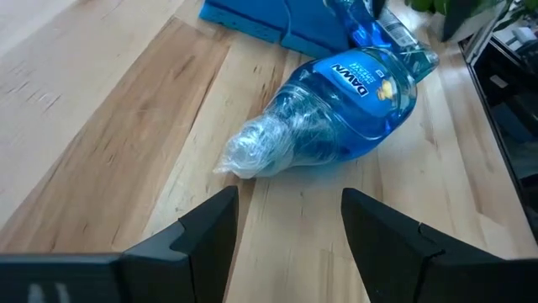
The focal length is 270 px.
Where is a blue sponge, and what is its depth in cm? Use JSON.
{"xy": [292, 22], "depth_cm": 22.5}
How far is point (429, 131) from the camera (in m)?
0.286
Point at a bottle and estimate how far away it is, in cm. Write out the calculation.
Pixel: (345, 100)
Edge pixels: (298, 67), (326, 163)
Apparent size = sqrt((326 - 298)^2 + (163 - 67)^2) = 100 px
Real size ≈ 6.4 cm
Depth = focal length * real size / apparent size = 270 * 6.4 / 100 = 17.3 cm
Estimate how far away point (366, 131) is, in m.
0.170
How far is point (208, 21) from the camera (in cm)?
20.0
